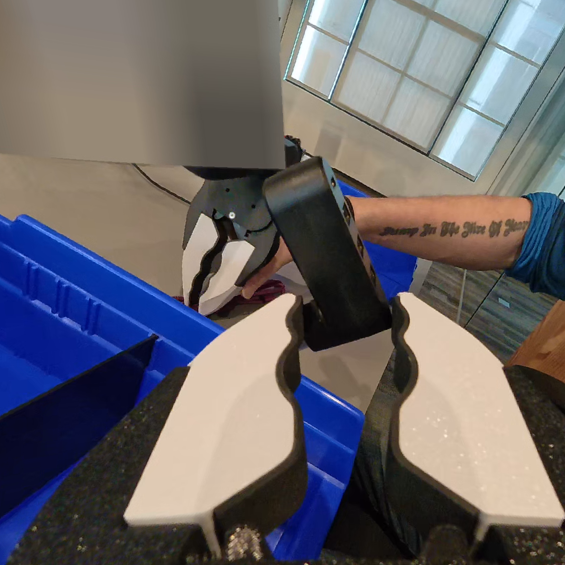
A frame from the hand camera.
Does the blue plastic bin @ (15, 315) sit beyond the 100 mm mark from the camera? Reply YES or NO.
YES
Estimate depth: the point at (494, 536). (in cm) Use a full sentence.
From the lens, the point at (494, 536) is about 5.1 cm away.
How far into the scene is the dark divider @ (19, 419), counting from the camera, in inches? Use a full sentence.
From the viewpoint of this photo, the dark divider @ (19, 419) is 7.3 in away.
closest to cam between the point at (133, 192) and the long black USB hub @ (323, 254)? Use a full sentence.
Checking the point at (133, 192) against the long black USB hub @ (323, 254), the one with less depth is the long black USB hub @ (323, 254).
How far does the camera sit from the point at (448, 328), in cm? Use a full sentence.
Measured from the camera, the point at (448, 328) is 9.9 cm away.
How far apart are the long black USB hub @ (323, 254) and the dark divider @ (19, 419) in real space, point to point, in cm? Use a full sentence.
As the crow flies, the long black USB hub @ (323, 254) to the dark divider @ (19, 419) is 15.7 cm.
